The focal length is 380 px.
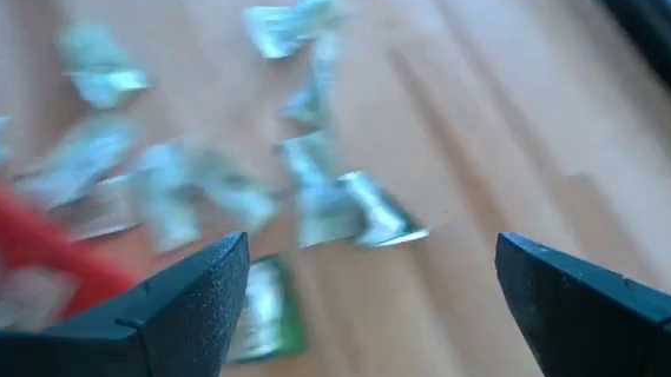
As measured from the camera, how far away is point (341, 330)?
0.194 m

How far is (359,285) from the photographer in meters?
0.200

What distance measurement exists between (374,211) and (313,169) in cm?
4.2

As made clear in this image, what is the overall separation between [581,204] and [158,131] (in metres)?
0.244

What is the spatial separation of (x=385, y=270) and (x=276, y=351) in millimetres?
67

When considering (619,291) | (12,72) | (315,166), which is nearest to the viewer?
(619,291)

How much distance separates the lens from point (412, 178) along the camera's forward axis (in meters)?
0.214

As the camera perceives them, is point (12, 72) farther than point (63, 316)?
Yes

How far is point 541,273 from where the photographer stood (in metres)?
0.086

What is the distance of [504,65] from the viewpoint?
231mm

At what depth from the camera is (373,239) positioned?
0.669ft

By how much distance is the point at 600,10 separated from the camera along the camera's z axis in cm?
24.0

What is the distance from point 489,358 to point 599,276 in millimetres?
131

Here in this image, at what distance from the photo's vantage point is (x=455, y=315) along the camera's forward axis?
7.64 inches

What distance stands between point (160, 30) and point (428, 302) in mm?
233

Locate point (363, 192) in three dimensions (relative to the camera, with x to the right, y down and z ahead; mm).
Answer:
(16, 2, 211)

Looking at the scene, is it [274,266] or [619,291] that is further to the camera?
[274,266]

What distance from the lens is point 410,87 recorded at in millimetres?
229

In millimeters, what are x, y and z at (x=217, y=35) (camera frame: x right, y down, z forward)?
(-76, -98, 244)

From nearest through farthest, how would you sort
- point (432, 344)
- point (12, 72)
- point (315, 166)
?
point (432, 344) → point (315, 166) → point (12, 72)

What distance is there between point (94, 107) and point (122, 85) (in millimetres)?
21

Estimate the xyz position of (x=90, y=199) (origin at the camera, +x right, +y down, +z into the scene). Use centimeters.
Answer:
(-13.7, 0.6, 21.5)
